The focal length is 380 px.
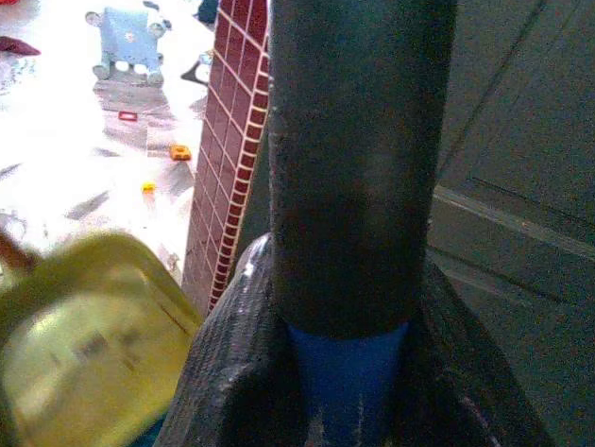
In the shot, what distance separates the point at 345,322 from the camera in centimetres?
5.8

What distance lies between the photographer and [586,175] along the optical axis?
1.284ft

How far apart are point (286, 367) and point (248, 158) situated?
38.4 centimetres

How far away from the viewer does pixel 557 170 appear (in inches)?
15.61

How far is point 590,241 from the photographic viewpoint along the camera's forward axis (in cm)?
43.0

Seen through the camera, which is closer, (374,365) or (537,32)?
(374,365)

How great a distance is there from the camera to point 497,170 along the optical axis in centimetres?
41.3

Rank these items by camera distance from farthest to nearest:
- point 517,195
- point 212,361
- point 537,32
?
point 517,195
point 537,32
point 212,361

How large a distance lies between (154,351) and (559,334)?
55.3 centimetres

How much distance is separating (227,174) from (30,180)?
96.1 centimetres

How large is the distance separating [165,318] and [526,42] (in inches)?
21.40

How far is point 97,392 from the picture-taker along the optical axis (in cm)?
49.9

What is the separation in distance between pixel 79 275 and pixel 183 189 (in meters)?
0.803

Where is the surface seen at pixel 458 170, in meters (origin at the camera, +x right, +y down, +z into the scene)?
(0.179, -0.059, 0.425)

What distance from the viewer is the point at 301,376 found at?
0.065 meters

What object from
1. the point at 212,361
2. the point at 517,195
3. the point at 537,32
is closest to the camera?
the point at 212,361

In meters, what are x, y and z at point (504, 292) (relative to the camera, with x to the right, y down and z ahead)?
(0.270, 0.090, 0.499)

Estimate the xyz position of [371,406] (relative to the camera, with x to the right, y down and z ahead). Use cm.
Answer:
(1.3, 3.1, 6.6)

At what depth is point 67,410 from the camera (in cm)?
48.3

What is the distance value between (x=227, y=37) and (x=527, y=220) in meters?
0.400

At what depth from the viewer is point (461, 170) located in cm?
42.4

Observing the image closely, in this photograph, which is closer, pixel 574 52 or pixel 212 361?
pixel 212 361

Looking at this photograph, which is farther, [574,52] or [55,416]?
[55,416]
